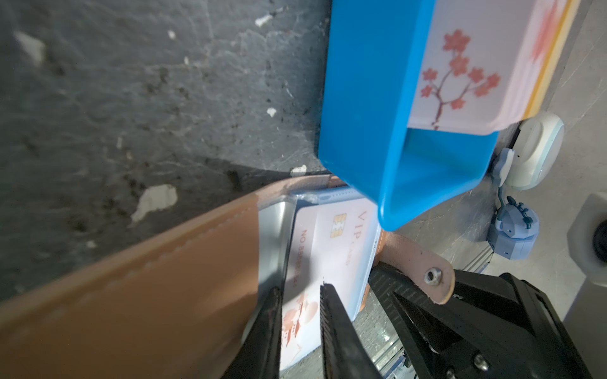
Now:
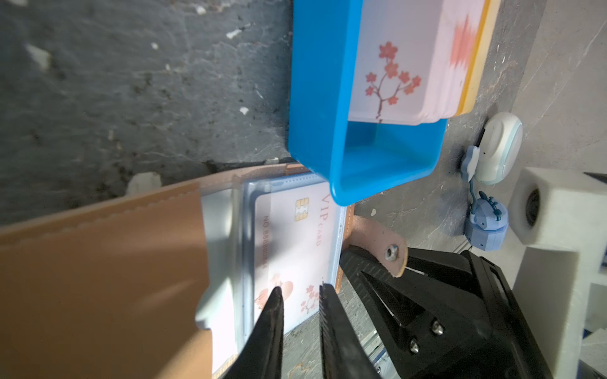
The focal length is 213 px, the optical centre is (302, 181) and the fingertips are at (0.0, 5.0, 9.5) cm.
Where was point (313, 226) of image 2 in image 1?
[345, 245]
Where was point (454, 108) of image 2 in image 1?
[522, 111]
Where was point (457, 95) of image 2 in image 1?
[527, 96]
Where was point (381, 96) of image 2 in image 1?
[441, 98]
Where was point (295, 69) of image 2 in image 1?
[332, 63]
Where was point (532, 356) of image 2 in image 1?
out of view
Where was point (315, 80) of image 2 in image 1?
[362, 76]
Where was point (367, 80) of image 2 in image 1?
[425, 78]
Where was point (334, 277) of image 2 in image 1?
[361, 295]
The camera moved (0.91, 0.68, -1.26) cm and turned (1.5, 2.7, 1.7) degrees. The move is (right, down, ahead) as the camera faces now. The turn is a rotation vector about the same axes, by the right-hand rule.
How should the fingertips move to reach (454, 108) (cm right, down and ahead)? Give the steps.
Match in image 1: (522, 111)
Lens distortion: small
Without the rotation = (522, 111) rotated by (-1.5, -2.7, -1.7) degrees = (499, 114)
Disparity in x = 499 - 454 = 45 px
Pixels from centre = 499 - 302 = 197 px
Depth = (focal length · move right - pixels from centre · move ahead) / disparity = (213 · 0.91 - 197 · (-1.26)) / 45 = (193.83 - (-248.22)) / 45 = 442.05 / 45 = 9.8 cm
Right of the camera ≈ 7.0 cm
Down from the camera ≈ -3.2 cm
Offset = (right, down, depth) - fingertips = (7.0, -3.2, 9.8) - (0.0, 5.0, 9.5) = (7.0, -8.2, 0.3) cm
Between the fingers? no
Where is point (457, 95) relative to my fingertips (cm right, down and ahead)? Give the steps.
Match in image 1: (527, 96)
Lens distortion: small
Without the rotation = (527, 96) rotated by (-1.5, -2.7, -1.7) degrees = (502, 100)
Disparity in x = 502 - 457 = 45 px
Pixels from centre = 502 - 302 = 200 px
Depth = (focal length · move right - pixels from centre · move ahead) / disparity = (213 · 0.91 - 200 · (-1.26)) / 45 = (193.83 - (-252)) / 45 = 445.83 / 45 = 9.9 cm
Right of the camera ≈ 7.2 cm
Down from the camera ≈ -3.8 cm
Offset = (right, down, depth) - fingertips = (7.2, -3.8, 9.9) - (0.0, 5.0, 9.5) = (7.2, -8.8, 0.4) cm
Between the fingers? no
